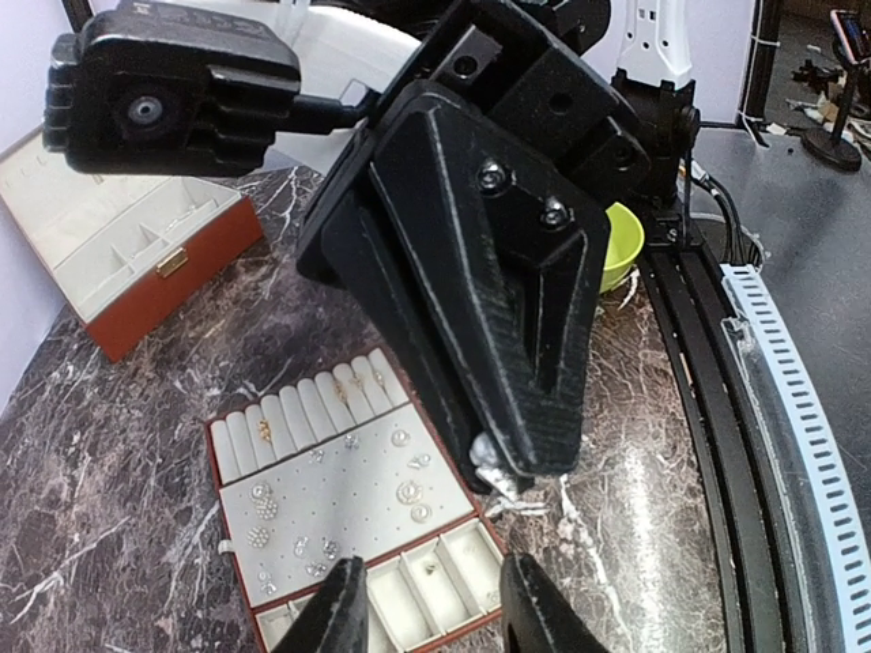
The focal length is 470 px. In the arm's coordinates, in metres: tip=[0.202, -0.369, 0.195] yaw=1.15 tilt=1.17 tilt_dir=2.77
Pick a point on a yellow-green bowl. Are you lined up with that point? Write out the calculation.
Yellow-green bowl: pixel (628, 231)
Going straight down, the gripper lands at: (475, 640)
Error right in the picture ~ 0.156 m
Error up in the picture ~ 0.290 m
Picture right, in the arm's axes = (cos(yaw), sin(yaw)) = (cos(1.15), sin(1.15)) = (0.408, 0.913)
Picture up, in the arm's axes = (-sin(yaw), cos(yaw)) = (-0.913, 0.408)
Move = error right * picture right + error up * picture up = 0.156 * (0.408, 0.913) + 0.290 * (-0.913, 0.408) = (-0.201, 0.261) m
New position = tip + move = (0.202, -0.369) + (-0.201, 0.261) = (0.001, -0.108) m
Distance to move = sqrt((-0.201)**2 + 0.261**2) = 0.329 m
Lined up (within 0.02 m)? 0.329 >= 0.02, so no
